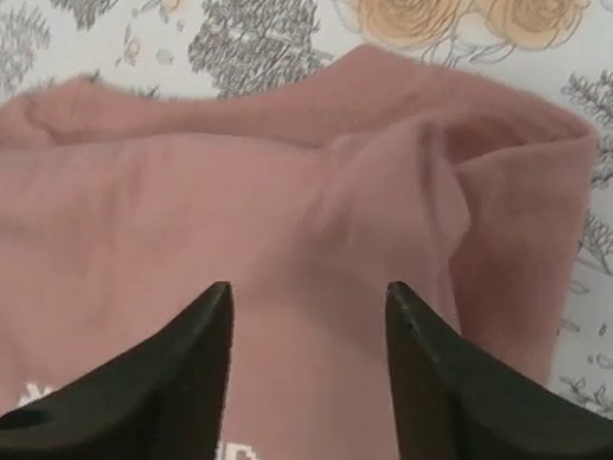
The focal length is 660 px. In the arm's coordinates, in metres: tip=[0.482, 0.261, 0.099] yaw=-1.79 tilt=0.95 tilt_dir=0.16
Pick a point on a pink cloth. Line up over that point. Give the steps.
Pink cloth: pixel (83, 208)
Going straight down, the gripper lands at: (383, 275)
Offset right in the image ≈ -0.115 m
Offset up in the image ≈ 0.018 m
Image right, in the arm's axes = (cos(yaw), sin(yaw)) = (cos(-1.79), sin(-1.79)) = (-0.217, -0.976)
Image up, in the arm's axes = (-sin(yaw), cos(yaw)) = (0.976, -0.217)
Move = offset right × image right + offset up × image up = -0.115 × (-0.217, -0.976) + 0.018 × (0.976, -0.217) = (0.043, 0.108) m
Target = tip + move = (0.482, 0.261) + (0.043, 0.108) = (0.525, 0.369) m
Length of the move = √(0.043² + 0.108²) = 0.116 m
Already lined up (within 0.02 m)? 0.116 ≥ 0.02, so no
